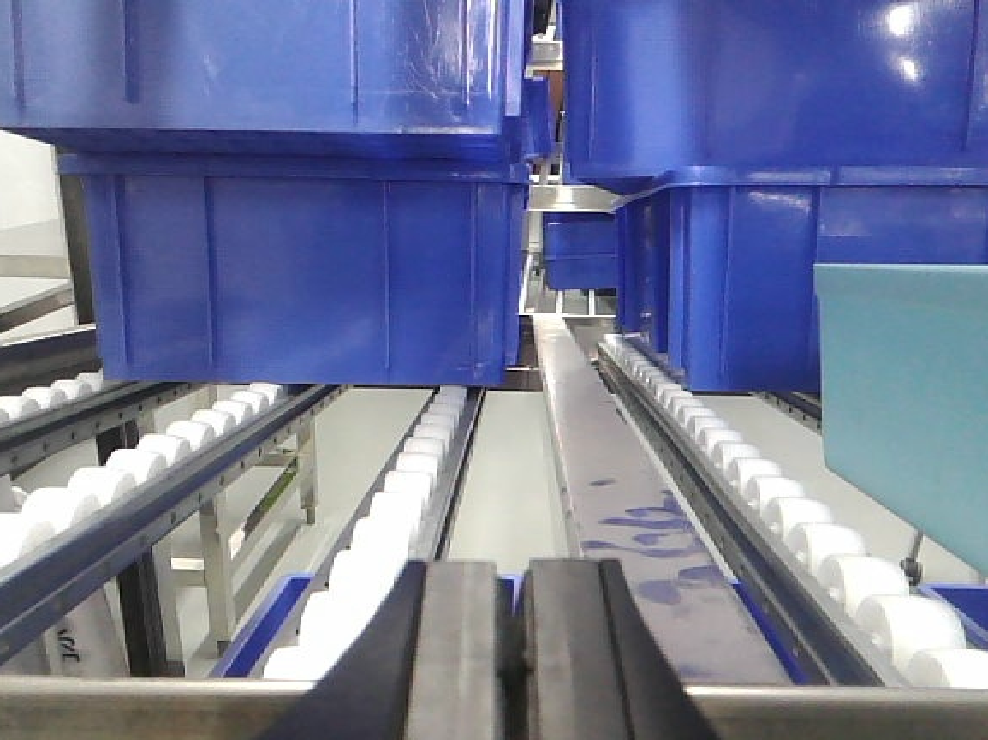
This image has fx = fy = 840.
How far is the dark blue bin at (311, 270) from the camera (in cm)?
64.7
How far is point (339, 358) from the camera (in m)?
0.668
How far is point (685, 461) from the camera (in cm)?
53.0
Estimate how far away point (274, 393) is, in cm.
65.3
